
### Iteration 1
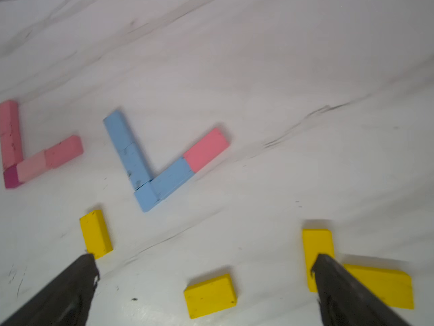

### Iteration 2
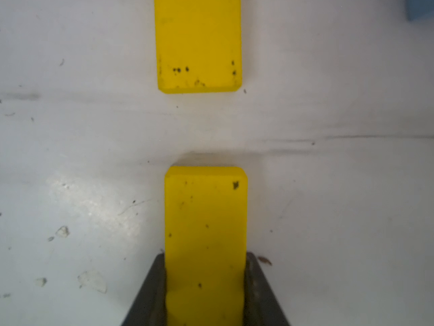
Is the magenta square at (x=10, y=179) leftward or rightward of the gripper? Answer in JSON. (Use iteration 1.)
{"result": "left"}
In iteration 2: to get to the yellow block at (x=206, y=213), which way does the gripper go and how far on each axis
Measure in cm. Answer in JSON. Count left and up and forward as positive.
{"left_cm": -0.1, "up_cm": 3.1, "forward_cm": -0.2}
